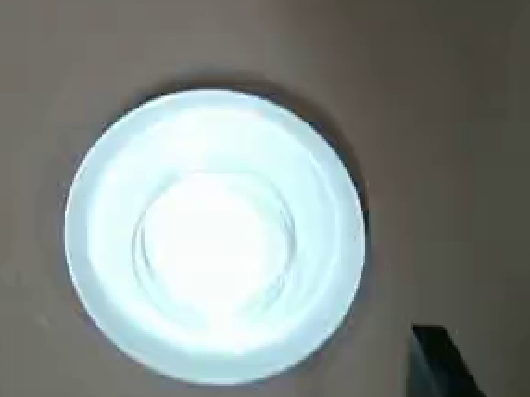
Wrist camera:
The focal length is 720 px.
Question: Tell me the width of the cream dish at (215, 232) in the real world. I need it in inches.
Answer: 7.3

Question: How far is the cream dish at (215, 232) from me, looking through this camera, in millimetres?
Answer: 453

